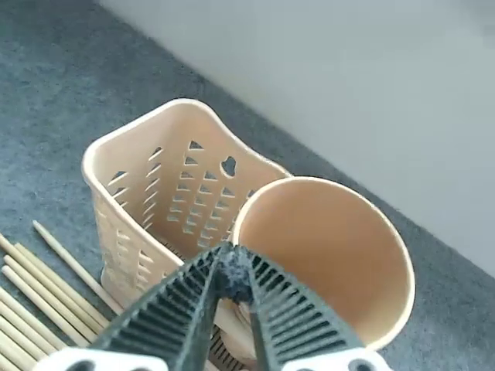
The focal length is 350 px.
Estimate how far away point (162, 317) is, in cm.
9.0
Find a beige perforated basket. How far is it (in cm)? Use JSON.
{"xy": [171, 178], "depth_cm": 23.7}
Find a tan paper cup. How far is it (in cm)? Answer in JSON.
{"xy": [312, 224], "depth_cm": 17.6}
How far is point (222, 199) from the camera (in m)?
0.225
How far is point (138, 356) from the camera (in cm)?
7.3
